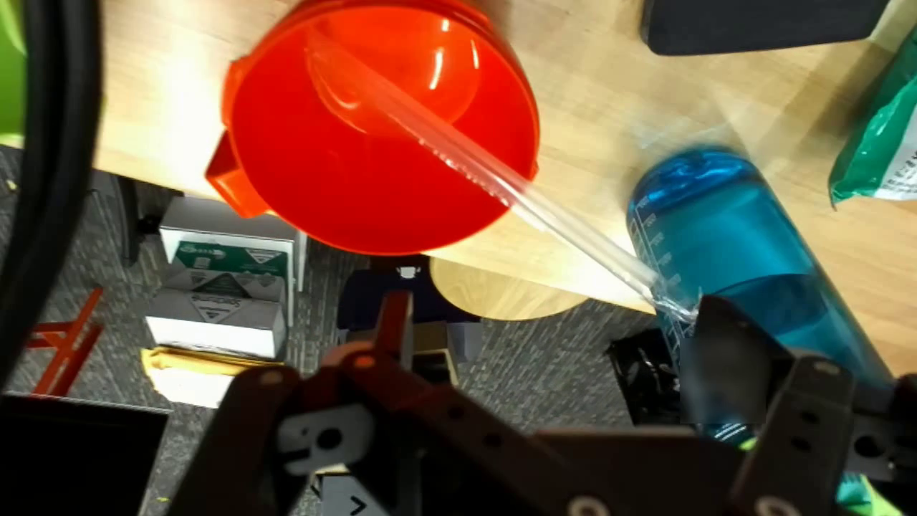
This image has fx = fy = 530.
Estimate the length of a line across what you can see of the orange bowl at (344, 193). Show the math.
Physical span ≈ 13.6 cm
Edges: (226, 127), (539, 127)
Span in the image = 539 − 226 = 313 px
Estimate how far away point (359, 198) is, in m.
0.30
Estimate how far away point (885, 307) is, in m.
0.50
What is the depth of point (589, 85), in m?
0.31
